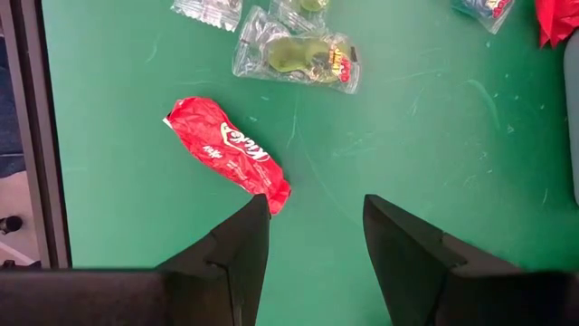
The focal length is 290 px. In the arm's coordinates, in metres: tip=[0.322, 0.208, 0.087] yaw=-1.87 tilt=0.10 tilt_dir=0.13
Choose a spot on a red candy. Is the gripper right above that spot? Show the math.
Red candy: pixel (227, 149)
Where the gripper would land: (310, 155)
Offset right in the picture: about -0.048 m
Offset up in the picture: about 0.009 m
Picture right, in the arm's axes = (cos(yaw), sin(yaw)) = (cos(-1.87), sin(-1.87)) = (-0.295, -0.956)
Picture up, in the arm's axes = (-sin(yaw), cos(yaw)) = (0.956, -0.295)
Move = offset right * picture right + offset up * picture up = -0.048 * (-0.295, -0.956) + 0.009 * (0.956, -0.295) = (0.023, 0.043) m
Goal = tip + move = (0.322, 0.208) + (0.023, 0.043) = (0.345, 0.251) m
Length of the move = sqrt(0.023^2 + 0.043^2) = 0.049 m
Lined up (within 0.02 m)? 0.049 >= 0.02, so no
